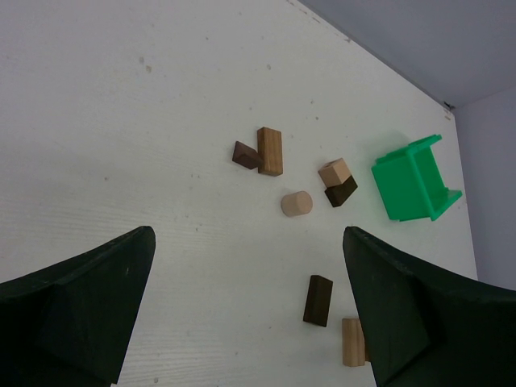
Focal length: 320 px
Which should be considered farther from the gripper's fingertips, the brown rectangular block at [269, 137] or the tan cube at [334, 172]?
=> the tan cube
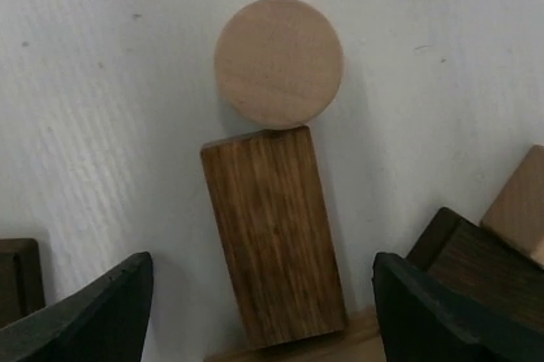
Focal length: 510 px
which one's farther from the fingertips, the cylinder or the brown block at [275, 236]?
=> the cylinder
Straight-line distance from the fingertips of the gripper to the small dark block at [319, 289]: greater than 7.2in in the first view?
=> yes
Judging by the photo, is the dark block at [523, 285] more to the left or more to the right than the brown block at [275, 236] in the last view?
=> right
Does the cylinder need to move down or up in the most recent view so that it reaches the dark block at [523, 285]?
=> down
